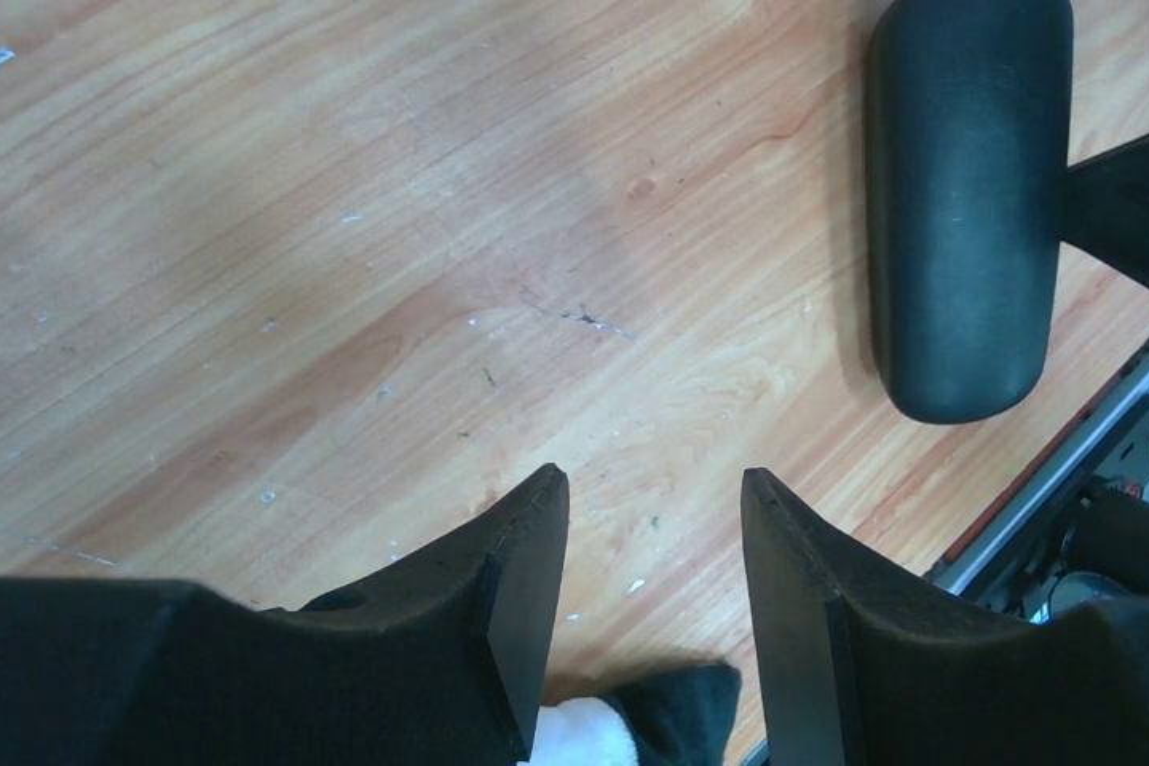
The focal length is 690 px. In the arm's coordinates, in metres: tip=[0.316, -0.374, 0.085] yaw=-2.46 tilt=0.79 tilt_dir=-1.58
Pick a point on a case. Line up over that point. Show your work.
Case: at (972, 216)
Going straight down, the gripper lands at: (529, 390)
Error right in the picture: about 0.146 m
Error up in the picture: about 0.051 m
Picture right, in the arm's axes = (cos(yaw), sin(yaw)) = (cos(-2.46), sin(-2.46)) = (-0.777, -0.630)
Picture up, in the arm's axes = (-sin(yaw), cos(yaw)) = (0.630, -0.777)
Move = error right * picture right + error up * picture up = 0.146 * (-0.777, -0.630) + 0.051 * (0.630, -0.777) = (-0.081, -0.132) m
Goal = tip + move = (0.316, -0.374) + (-0.081, -0.132) = (0.235, -0.506) m
Length of the move = sqrt((-0.081)^2 + (-0.132)^2) = 0.155 m
Lined up already (within 0.02 m)? 0.155 >= 0.02, so no
